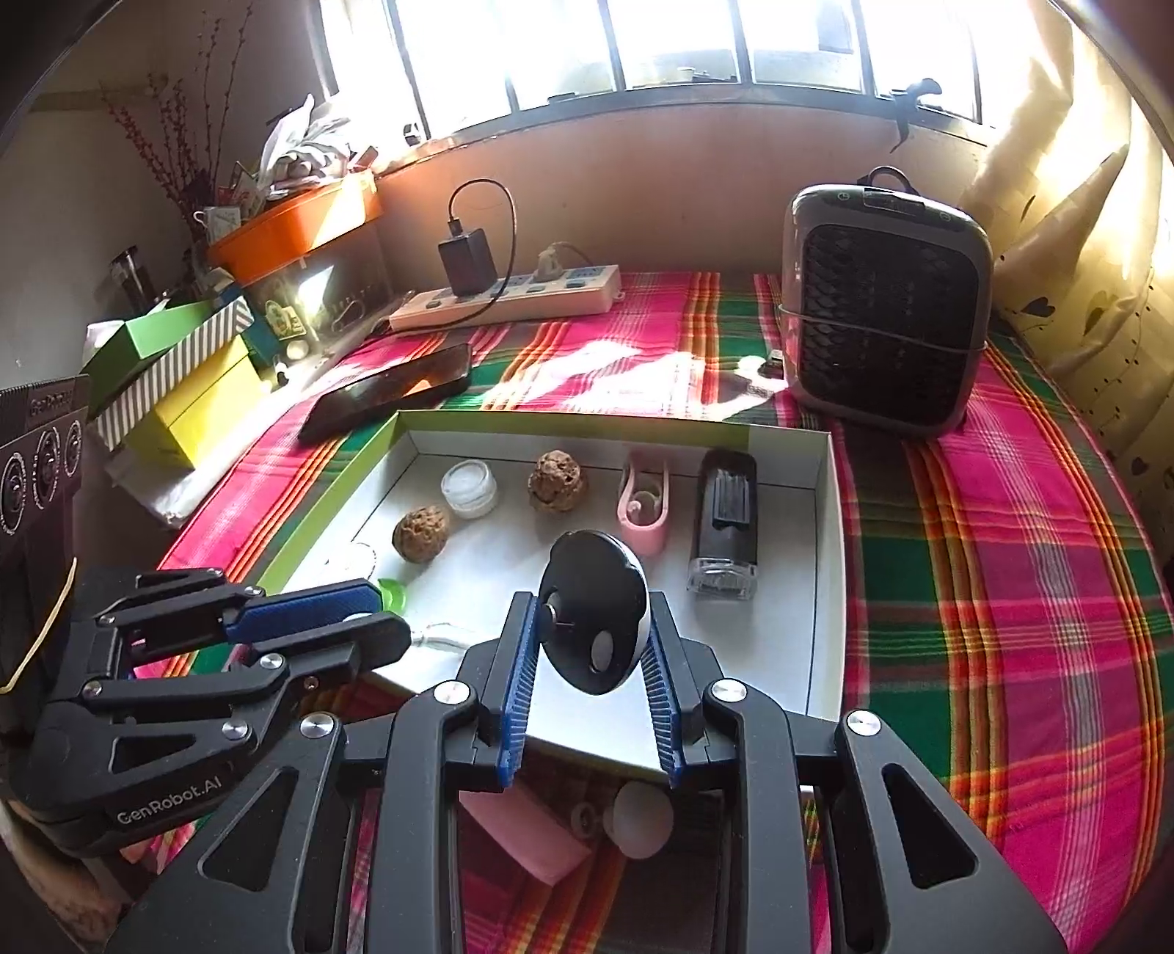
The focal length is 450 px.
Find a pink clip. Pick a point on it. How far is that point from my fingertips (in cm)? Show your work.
Where the fingertips would meet: pixel (587, 616), depth: about 12.9 cm
Pink clip: pixel (642, 511), depth: about 19.4 cm
Ahead = object depth - fingertip depth = 19.4 - 12.9 = 6.5 cm
Right of the fingertips: about 2.4 cm
Down from the fingertips: about -2.8 cm
Total distance = sqrt(ahead^2 + right^2 + down^2) = sqrt(6.5^2 + 2.4^2 + (-2.8)^2) = 7.5 cm
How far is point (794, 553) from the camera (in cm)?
17.8
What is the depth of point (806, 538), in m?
0.18
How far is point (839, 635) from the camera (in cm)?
11.9
